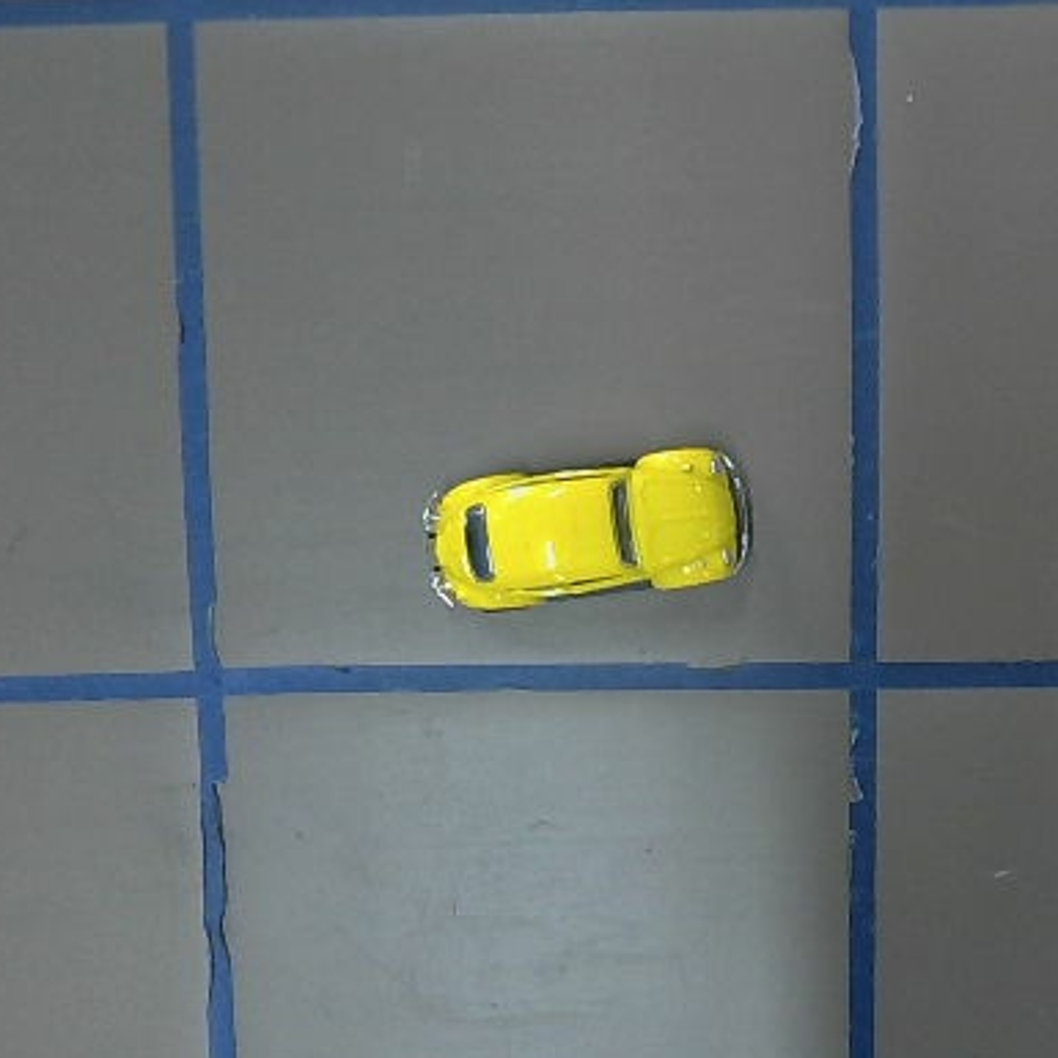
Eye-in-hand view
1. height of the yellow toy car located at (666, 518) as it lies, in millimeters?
30 mm
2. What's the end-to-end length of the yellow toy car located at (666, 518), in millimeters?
112 mm
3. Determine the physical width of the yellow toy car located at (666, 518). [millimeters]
41 mm
